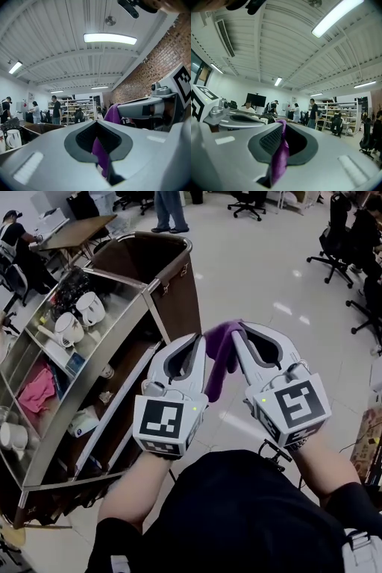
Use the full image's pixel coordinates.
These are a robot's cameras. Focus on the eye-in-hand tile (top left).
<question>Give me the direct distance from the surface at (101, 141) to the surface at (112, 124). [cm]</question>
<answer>4.6 cm.</answer>
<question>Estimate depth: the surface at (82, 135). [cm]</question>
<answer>7.1 cm.</answer>
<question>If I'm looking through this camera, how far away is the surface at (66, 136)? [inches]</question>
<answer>2.2 in.</answer>
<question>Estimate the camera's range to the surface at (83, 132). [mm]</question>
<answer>73 mm.</answer>
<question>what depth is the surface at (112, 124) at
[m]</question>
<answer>0.087 m.</answer>
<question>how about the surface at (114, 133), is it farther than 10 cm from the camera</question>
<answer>Nope.</answer>
